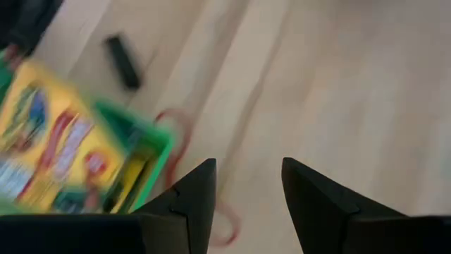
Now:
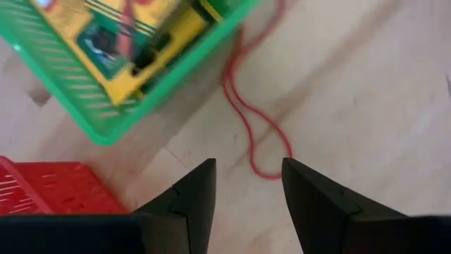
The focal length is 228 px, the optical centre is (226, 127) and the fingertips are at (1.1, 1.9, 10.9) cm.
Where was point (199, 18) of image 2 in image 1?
[140, 163]
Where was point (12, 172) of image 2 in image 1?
out of view
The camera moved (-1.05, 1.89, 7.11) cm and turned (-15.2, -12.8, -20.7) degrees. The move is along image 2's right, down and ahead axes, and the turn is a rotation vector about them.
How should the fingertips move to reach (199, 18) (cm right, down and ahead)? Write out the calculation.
In image 1: (140, 163)
Lens distortion: small
Corrected for the turn = (140, 163) rotated by (15.2, 12.8, 20.7) degrees = (197, 81)
Parallax in y = 81 − 18 = 63 px
Pixels from centre = 81 − 127 = -46 px
Depth = (focal length × move down − pixels from centre × move ahead) ÷ parallax = (228 × 1.89 − (-46) × 7.11) ÷ 63 = (430.92 − (-327.06)) ÷ 63 = 757.98 ÷ 63 = 12.0 cm
Right of the camera = (x − centre x) × depth ÷ focal length = (199 − 226) × 12.0 ÷ 228 = -1.4 cm
Down from the camera = (y − centre y) × depth ÷ focal length = (18 − 127) × 12.0 ÷ 228 = -5.7 cm
Offset = (right, down, depth) − fingertips = (-1.4, -5.7, 12.0) − (1.1, 1.9, 10.9) = (-2.5, -7.6, 1.1) cm
Would closing now pinch that exact spot? no
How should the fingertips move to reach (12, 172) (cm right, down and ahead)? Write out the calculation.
In image 1: out of view, so can't triangulate
Estimated depth ≈ 12.4 cm
Right of the camera ≈ -11.8 cm
Down from the camera ≈ 2.5 cm
Offset = (right, down, depth) − fingertips = (-11.8, 2.5, 12.4) − (1.1, 1.9, 10.9) = (-12.9, 0.6, 1.5) cm
Would closing now pinch that exact spot? no
